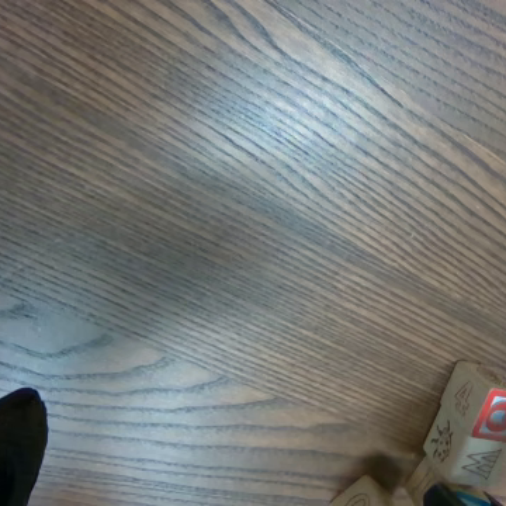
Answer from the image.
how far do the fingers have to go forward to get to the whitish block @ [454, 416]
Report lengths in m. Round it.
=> 0.12
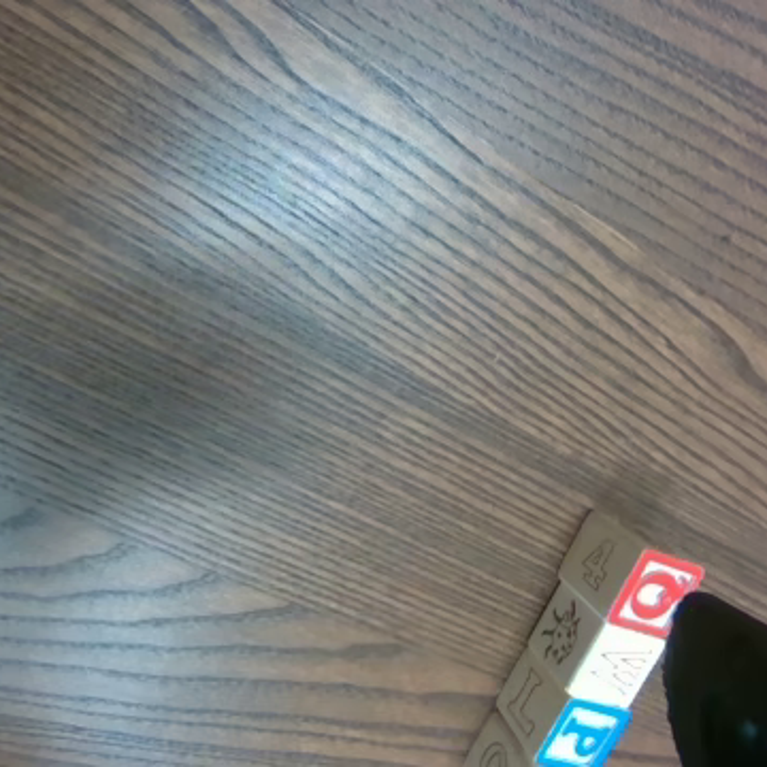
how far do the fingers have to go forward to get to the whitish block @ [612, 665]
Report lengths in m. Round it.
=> 0.11
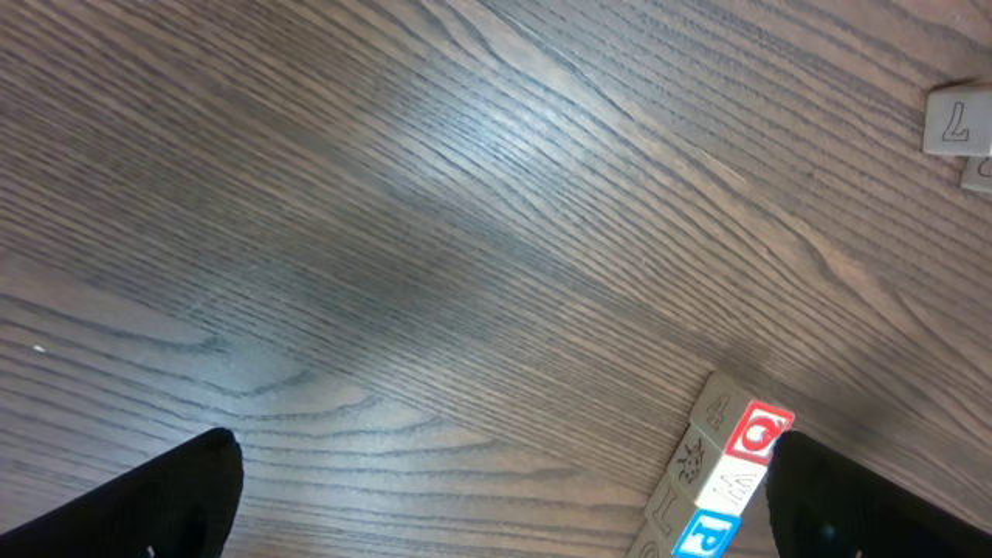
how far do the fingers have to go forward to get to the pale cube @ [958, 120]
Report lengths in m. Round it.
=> 0.17
